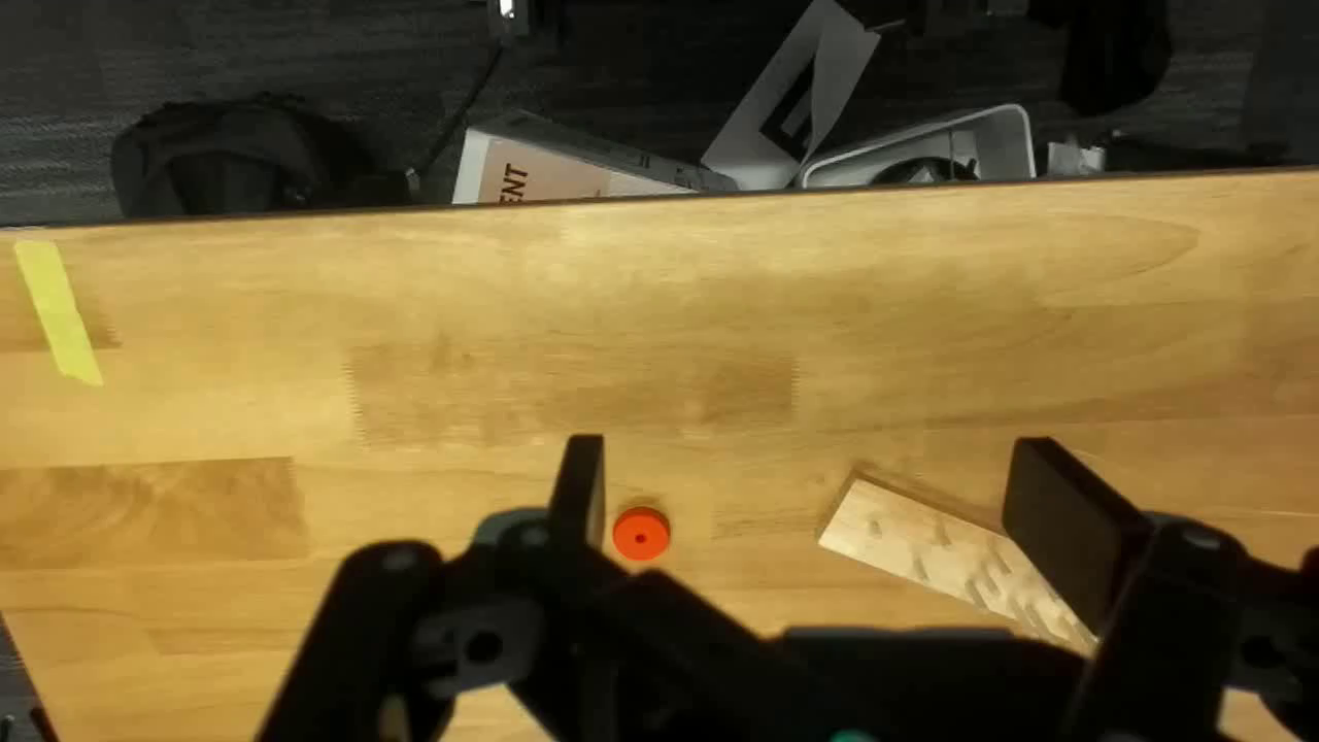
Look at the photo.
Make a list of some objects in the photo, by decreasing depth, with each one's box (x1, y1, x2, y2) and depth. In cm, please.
1. white paper sheet: [702, 0, 880, 191], 120.4 cm
2. black backpack: [111, 95, 409, 217], 110.3 cm
3. orange round disc: [613, 507, 670, 561], 49.2 cm
4. wooden peg board: [818, 478, 1095, 652], 48.7 cm
5. yellow tape strip: [14, 240, 103, 386], 44.1 cm

